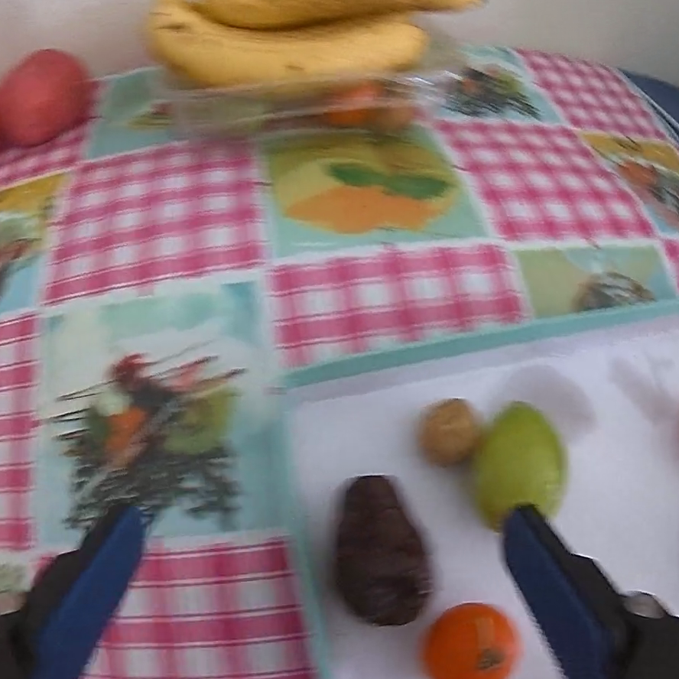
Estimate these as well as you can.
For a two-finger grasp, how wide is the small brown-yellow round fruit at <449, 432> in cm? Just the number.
2.5
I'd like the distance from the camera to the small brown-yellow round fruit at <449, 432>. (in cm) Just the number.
17.3
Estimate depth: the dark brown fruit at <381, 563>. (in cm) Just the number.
14.3
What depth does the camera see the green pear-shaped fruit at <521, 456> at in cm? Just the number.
15.5
